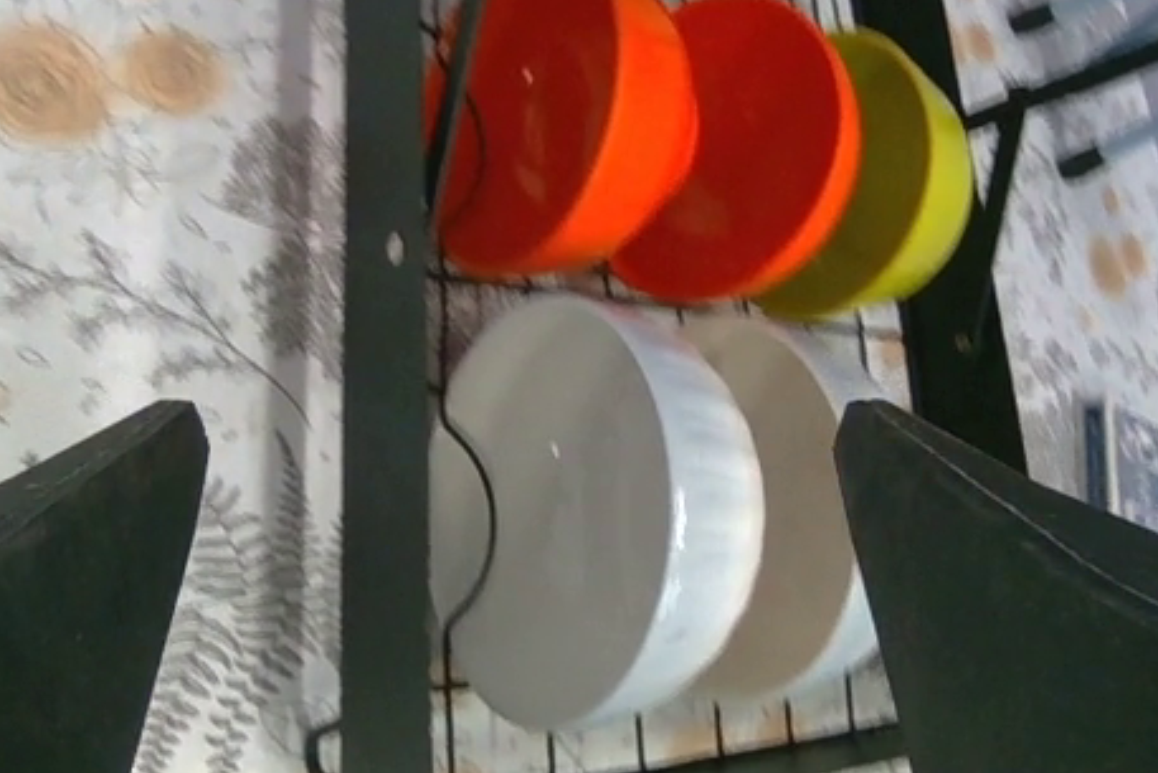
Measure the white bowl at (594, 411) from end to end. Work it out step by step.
Physical size ≈ 10.4 cm
Edges: (602, 304), (611, 719)
Size in pixels = √((611 − 602)² + (719 − 304)²) = 415 px
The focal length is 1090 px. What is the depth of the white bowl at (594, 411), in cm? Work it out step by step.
Distance = focal length × physical size ÷ size in pixels = 1090 × 10.4 ÷ 415 = 27.3 cm
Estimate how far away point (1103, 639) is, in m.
0.081
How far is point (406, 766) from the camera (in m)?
0.271
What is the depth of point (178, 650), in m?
0.303
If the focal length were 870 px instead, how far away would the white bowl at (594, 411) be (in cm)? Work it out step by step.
Distance = focal length × physical size ÷ size in pixels = 870 × 10.4 ÷ 415 = 21.8 cm
